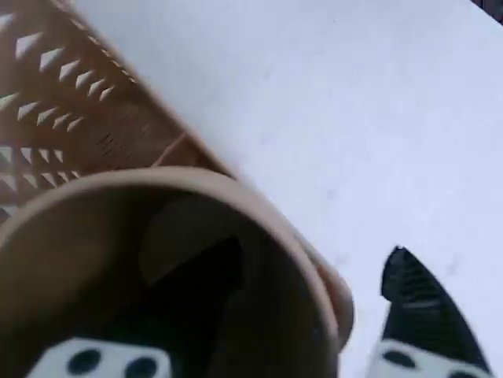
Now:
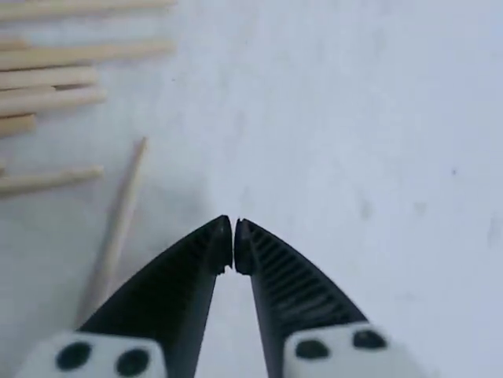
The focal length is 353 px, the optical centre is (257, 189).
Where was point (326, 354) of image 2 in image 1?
on the gripper
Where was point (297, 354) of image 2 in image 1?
on the gripper
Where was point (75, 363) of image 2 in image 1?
on the gripper
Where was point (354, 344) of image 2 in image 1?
on the gripper
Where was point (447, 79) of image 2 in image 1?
out of view
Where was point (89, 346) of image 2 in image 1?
on the gripper
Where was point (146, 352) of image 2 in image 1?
on the gripper
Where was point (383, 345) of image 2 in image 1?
on the gripper
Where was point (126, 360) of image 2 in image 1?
on the gripper
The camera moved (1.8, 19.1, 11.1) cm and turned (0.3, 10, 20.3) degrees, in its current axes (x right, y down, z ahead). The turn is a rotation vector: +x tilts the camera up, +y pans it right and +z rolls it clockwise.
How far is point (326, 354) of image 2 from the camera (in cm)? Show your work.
Match in image 1: it moves with the camera, so can't triangulate
Depth ~ 7.6 cm
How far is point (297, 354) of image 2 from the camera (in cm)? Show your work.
Match in image 1: it moves with the camera, so can't triangulate
Depth ~ 7.5 cm
